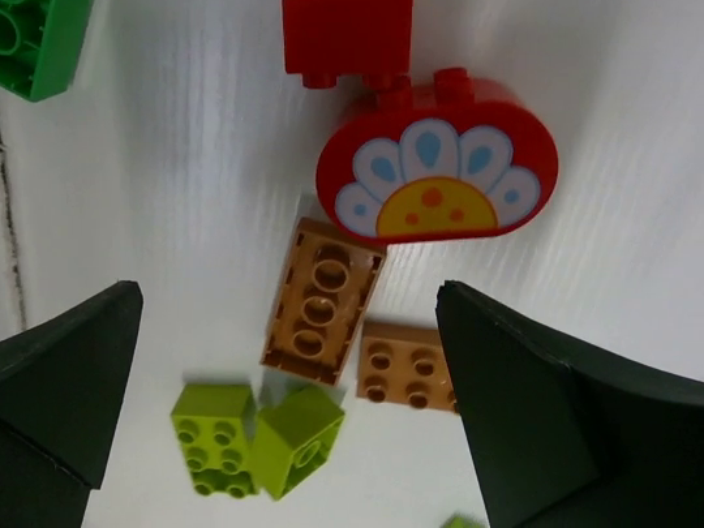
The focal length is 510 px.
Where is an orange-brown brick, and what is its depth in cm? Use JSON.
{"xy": [331, 270], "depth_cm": 18.2}
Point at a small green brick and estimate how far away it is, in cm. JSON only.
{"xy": [296, 430], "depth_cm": 19.6}
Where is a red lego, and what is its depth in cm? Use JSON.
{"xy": [340, 31], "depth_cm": 12.5}
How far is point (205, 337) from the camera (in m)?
0.21
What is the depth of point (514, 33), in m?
0.14
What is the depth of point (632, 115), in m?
0.15
